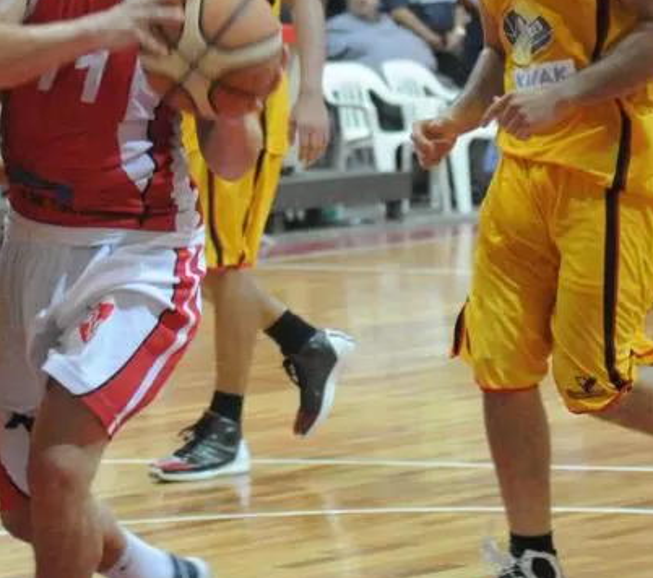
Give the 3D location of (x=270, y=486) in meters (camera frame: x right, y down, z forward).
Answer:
(-0.16, 0.55, 8.03)

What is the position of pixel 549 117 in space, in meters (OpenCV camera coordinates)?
(0.46, -0.36, 5.98)

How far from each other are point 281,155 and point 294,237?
7.36m

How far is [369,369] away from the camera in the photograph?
34.6 feet

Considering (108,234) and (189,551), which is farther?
(189,551)

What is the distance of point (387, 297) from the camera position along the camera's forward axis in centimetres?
1281

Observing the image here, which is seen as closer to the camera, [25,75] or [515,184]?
[25,75]

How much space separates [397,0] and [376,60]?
0.64 m

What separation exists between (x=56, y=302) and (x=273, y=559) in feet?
6.38

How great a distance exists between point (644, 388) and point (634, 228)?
36 cm

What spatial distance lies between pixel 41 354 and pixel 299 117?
2.56 metres

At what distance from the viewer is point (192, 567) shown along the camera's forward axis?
554 cm

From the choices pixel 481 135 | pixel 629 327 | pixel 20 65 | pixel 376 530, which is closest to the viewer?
pixel 20 65

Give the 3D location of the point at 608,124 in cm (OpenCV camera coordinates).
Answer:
(61, -35, 619)

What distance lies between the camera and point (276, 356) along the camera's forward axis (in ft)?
36.5

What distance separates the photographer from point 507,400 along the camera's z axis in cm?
621

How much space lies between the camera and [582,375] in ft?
20.1

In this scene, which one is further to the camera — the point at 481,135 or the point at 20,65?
the point at 481,135

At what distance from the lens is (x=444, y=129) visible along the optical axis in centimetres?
624

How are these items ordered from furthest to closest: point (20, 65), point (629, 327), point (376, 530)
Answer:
point (376, 530) → point (629, 327) → point (20, 65)

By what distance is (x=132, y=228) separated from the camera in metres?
5.17

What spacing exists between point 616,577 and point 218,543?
1.09 m

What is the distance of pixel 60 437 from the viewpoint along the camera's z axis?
16.4ft
